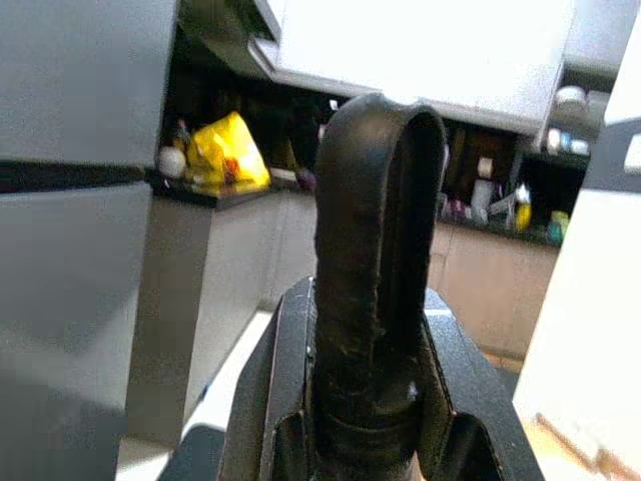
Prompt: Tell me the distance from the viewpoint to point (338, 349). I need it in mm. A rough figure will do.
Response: about 68 millimeters

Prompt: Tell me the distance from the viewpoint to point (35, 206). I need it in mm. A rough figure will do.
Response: about 456 millimeters

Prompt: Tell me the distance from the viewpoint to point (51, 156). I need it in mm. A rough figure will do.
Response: about 468 millimeters

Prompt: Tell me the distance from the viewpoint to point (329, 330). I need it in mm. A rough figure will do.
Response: about 68 millimeters

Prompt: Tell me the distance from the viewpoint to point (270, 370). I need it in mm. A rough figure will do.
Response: about 72 millimeters

